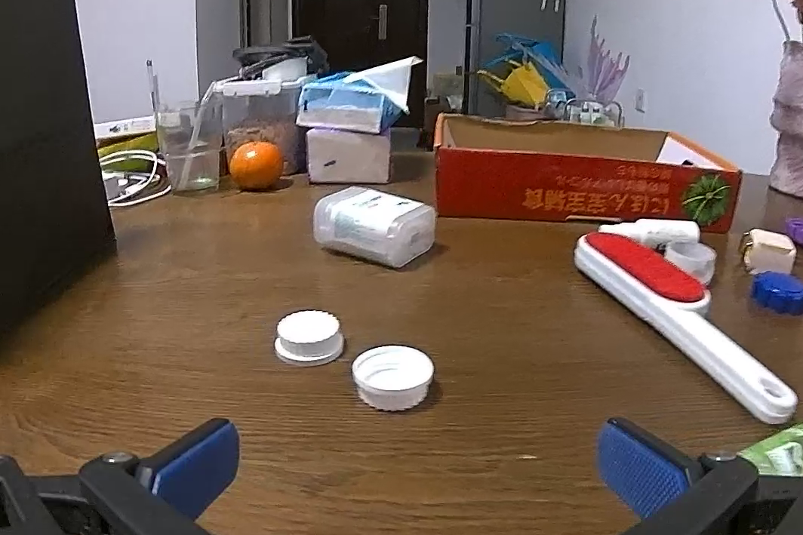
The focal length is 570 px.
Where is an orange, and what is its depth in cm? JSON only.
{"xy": [256, 167], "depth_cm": 62.2}
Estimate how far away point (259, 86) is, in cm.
64.1
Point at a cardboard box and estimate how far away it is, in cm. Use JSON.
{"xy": [499, 170], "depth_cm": 53.0}
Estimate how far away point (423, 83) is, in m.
4.716
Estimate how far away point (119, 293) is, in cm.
39.7
